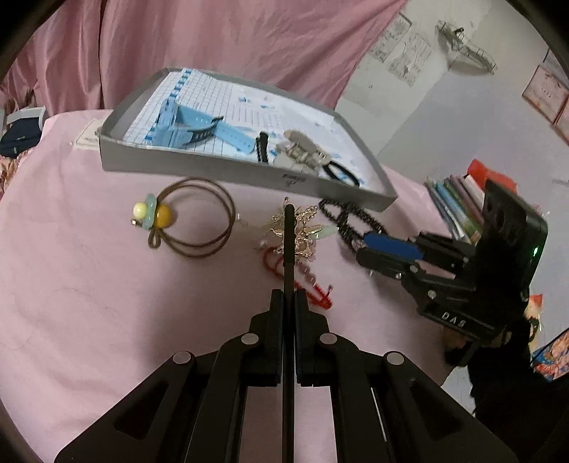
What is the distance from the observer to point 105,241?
114 millimetres

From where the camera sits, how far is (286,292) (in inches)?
4.52

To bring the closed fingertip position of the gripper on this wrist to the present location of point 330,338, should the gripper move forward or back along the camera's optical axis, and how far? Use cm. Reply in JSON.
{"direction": "back", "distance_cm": 5.5}

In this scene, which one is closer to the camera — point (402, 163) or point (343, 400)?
point (343, 400)

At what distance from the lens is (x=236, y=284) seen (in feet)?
0.47

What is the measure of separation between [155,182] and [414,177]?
115.7cm

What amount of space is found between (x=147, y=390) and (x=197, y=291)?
0.09m

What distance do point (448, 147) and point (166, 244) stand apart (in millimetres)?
1145

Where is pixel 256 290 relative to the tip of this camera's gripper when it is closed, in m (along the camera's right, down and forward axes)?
(-0.020, 0.000, 0.018)

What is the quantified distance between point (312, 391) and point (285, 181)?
178mm

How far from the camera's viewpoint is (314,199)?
233 mm

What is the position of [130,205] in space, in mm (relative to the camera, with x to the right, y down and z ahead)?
(-120, -27, 137)

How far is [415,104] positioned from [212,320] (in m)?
1.28

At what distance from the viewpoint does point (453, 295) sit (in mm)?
123

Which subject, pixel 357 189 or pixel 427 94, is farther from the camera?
pixel 427 94

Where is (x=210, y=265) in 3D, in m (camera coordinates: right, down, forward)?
(-0.051, 0.018, 0.143)

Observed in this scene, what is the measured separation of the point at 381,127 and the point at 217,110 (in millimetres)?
1020

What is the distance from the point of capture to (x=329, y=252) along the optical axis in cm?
20.0

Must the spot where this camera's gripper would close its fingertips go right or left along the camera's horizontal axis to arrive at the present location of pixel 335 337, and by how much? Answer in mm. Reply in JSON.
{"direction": "right", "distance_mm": 19}

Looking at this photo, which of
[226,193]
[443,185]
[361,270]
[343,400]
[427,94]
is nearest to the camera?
[343,400]

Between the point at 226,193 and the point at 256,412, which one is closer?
the point at 256,412

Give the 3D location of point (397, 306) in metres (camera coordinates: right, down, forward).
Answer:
(0.117, 0.069, 0.200)

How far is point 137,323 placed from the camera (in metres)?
0.10

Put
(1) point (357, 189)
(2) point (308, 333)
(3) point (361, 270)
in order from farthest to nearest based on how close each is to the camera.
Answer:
(1) point (357, 189) → (3) point (361, 270) → (2) point (308, 333)

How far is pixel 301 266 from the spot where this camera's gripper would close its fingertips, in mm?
49

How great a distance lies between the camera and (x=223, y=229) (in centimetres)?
16.4

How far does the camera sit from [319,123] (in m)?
0.38
